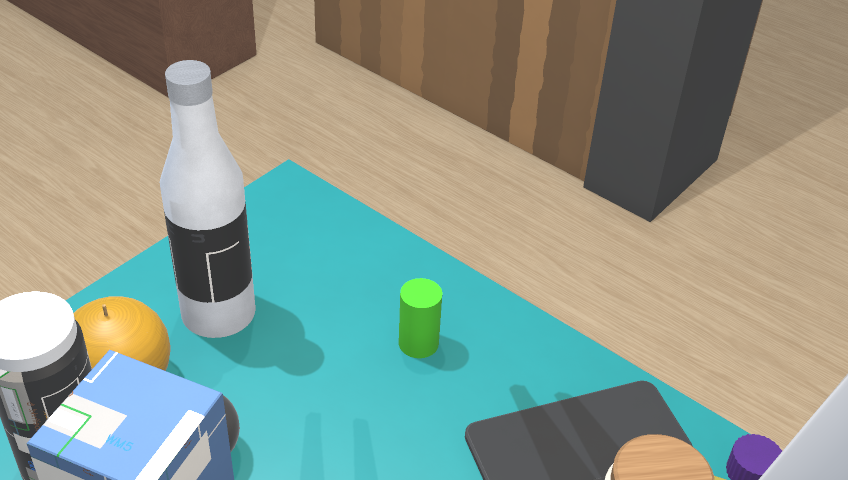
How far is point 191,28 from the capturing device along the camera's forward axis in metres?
2.286

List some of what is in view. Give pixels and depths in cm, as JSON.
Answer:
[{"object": "cylinder", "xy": [420, 317], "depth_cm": 82.3}, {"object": "cap", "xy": [751, 457], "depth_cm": 76.8}]

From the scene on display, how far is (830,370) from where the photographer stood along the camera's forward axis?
184.3 cm

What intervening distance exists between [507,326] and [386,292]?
0.347ft

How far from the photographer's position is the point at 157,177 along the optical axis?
2.153 metres

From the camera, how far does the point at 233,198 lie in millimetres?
782

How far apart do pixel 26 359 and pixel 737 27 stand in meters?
1.616

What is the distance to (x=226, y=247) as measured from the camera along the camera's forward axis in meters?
0.804

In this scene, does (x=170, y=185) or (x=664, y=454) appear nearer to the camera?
(x=664, y=454)

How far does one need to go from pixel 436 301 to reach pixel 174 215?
0.670 ft

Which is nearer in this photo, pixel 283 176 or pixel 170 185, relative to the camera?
pixel 170 185

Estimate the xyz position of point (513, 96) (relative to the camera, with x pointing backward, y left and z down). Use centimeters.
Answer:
(-220.0, -18.2, -29.2)

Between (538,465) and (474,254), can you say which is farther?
(474,254)

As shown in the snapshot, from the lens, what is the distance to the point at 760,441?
779 millimetres

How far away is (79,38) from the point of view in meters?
2.477

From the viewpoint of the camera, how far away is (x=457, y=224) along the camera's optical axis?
2.084 metres

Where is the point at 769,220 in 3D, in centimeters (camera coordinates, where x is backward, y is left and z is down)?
(-212.8, -68.0, -3.8)

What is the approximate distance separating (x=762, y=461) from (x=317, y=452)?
31.7 centimetres
